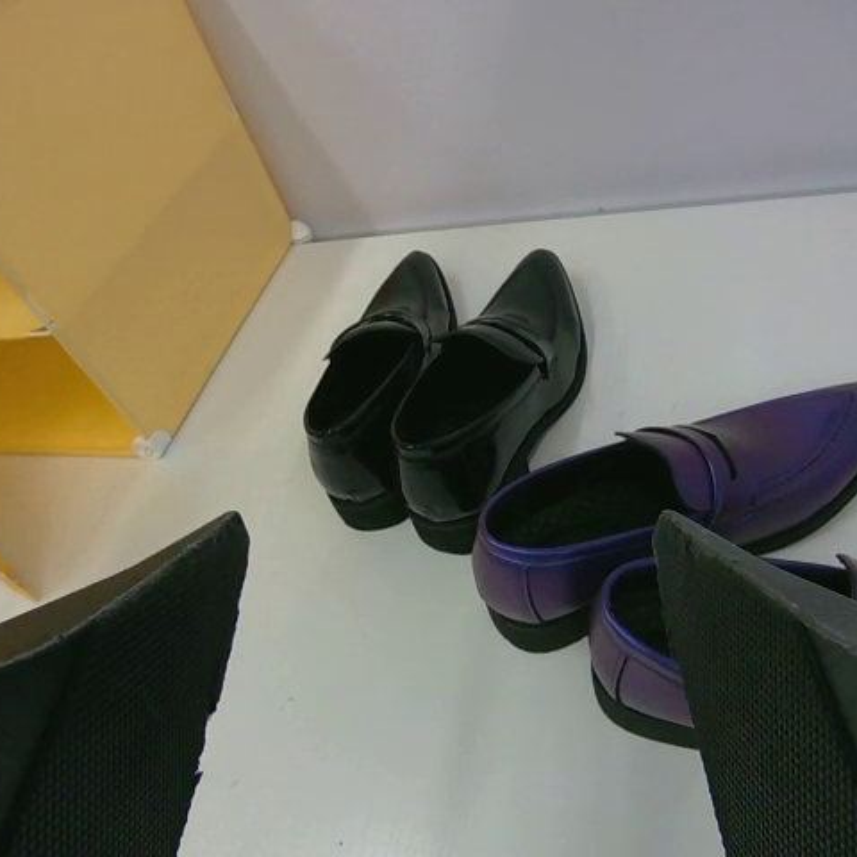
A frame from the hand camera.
If this photo were rotated a quarter turn clockwise, would the purple shoe seen at (640, 688) end up above or below the glossy black shoe seen at (377, 357)?
Options: above | below
below
If the glossy black shoe seen at (377, 357) were moved slightly leftward in the frame, would it get farther from the purple shoe seen at (640, 688) in the image?
Options: yes | no
yes
With a dark bar growing down from the image's top, would the purple shoe seen at (640, 688) stay uncovered longer than the glossy black shoe seen at (377, 357)?
Options: yes | no
yes
By the rule that equal-sized things look smaller with distance, which of two equal-sized objects at these positions would seem smallest, the glossy black shoe seen at (377, 357) or the purple shoe seen at (640, 688)?
Options: the purple shoe | the glossy black shoe
the glossy black shoe
In image coordinates where y increases downward, which object has the bigger y value: the purple shoe seen at (640, 688) or the glossy black shoe seen at (377, 357)?
Options: the glossy black shoe | the purple shoe
the purple shoe
